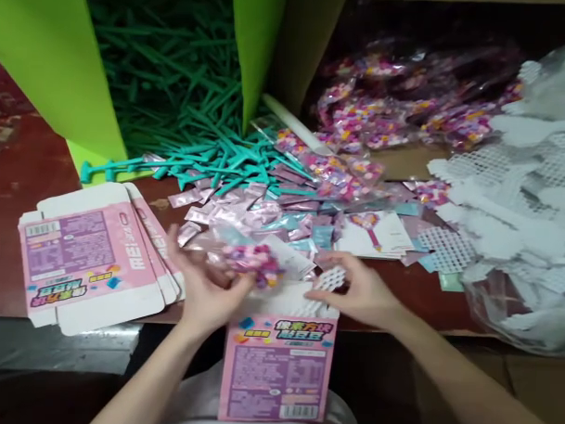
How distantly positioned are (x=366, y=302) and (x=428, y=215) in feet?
0.975

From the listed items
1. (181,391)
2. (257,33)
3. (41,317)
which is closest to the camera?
(41,317)

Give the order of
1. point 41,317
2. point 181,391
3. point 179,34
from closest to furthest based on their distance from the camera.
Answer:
point 41,317
point 181,391
point 179,34

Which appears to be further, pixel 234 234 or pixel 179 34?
pixel 179 34

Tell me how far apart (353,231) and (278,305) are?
7.44 inches

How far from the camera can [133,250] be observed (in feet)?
1.282

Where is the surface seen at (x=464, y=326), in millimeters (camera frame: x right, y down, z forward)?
(251, 214, 443)

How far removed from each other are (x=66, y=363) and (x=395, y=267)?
1062 mm

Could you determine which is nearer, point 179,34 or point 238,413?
point 238,413

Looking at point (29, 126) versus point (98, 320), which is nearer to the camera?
point (98, 320)

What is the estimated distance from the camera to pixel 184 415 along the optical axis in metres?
0.343

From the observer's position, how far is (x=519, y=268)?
1.621 feet

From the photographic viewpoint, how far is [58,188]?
444 mm

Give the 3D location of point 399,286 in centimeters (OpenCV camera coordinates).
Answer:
(17.6, 15.3, 47.4)

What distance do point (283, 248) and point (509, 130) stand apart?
1.395 ft

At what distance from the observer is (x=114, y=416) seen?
23.0cm

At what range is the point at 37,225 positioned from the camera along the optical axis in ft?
1.273

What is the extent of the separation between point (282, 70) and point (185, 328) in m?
0.605

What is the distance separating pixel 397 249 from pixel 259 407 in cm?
34.0

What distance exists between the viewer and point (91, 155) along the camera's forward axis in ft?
1.573

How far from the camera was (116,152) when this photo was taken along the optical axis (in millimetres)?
456

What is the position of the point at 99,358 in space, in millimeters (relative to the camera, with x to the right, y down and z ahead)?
(-595, 633, 827)

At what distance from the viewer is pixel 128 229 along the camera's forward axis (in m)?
0.408
